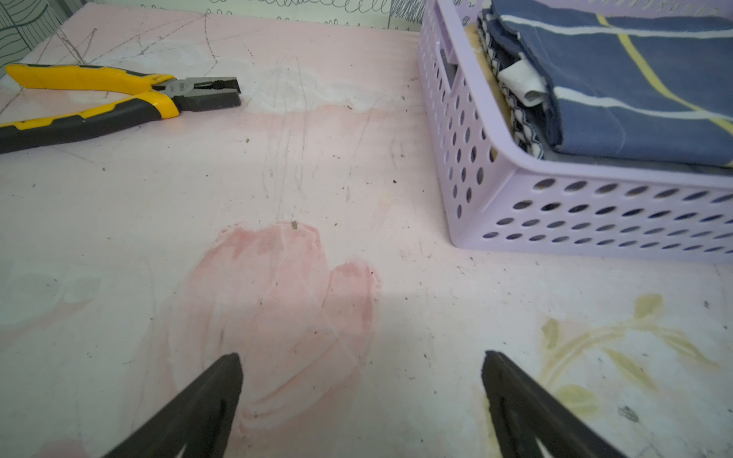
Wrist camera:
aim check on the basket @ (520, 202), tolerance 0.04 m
nope

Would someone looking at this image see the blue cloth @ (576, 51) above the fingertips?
Yep.

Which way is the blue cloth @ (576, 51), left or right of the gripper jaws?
For the blue cloth @ (576, 51), it's right.

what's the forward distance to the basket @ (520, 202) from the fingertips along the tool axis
Around 5.7 cm to go.

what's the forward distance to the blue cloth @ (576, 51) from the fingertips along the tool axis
Looks like 16.9 cm.

